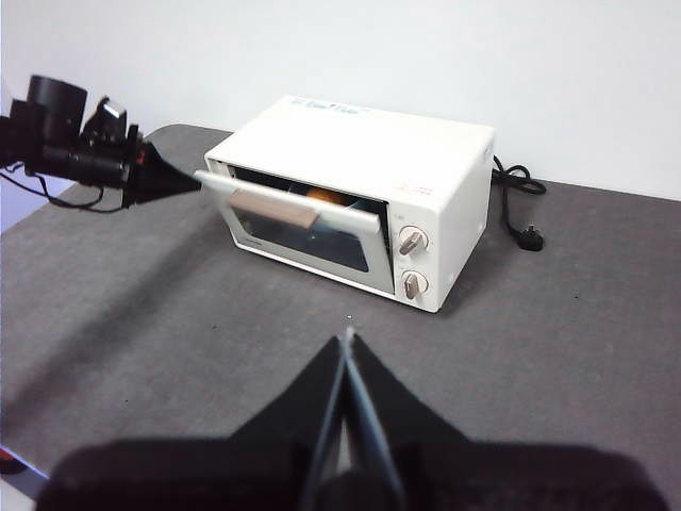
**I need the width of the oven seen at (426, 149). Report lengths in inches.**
10.4 inches.

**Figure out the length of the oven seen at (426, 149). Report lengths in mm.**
413 millimeters.

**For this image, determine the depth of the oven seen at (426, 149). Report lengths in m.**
0.632 meters.

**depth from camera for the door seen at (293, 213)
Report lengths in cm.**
62.3 centimeters.

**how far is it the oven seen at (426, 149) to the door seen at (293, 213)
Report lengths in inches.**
7.6 inches.

